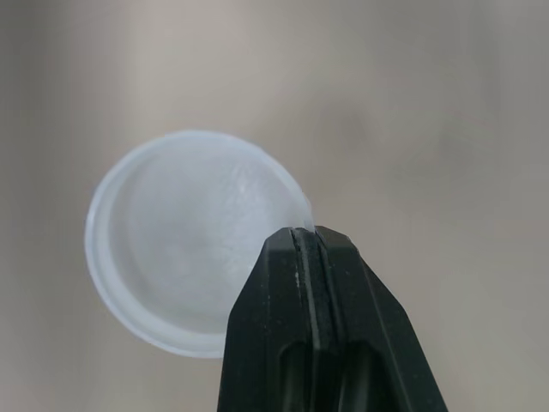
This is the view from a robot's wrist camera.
Q: Which sits in front relative to the camera, the spot at x=352, y=348 or the spot at x=327, y=116?
A: the spot at x=352, y=348
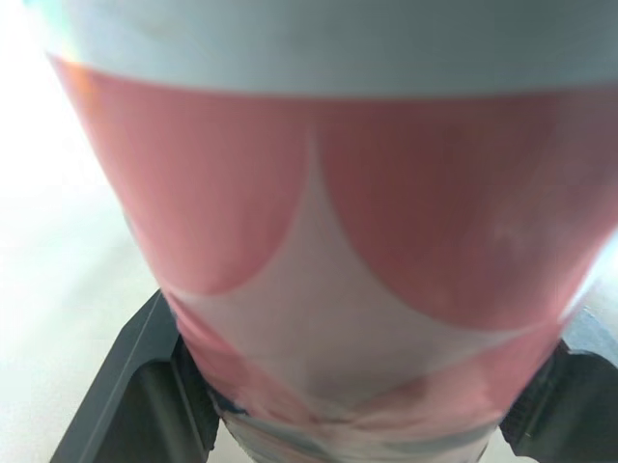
Q: Which sits in front relative to the camera, the spot at x=517, y=90 or the spot at x=268, y=446?
A: the spot at x=517, y=90
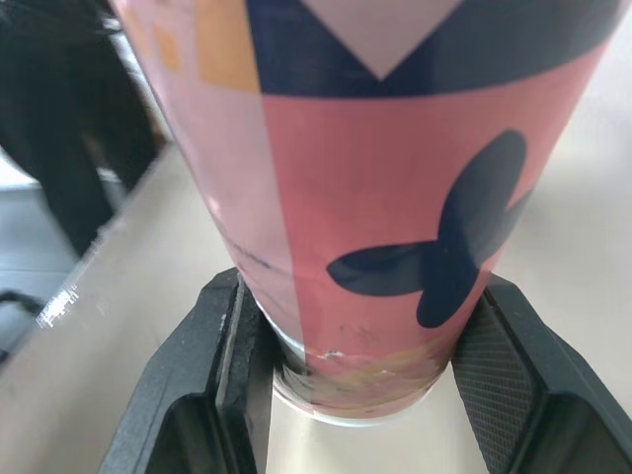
Q: Which sits in front relative to the camera, the spot at x=344, y=400 or the spot at x=79, y=173?
A: the spot at x=344, y=400
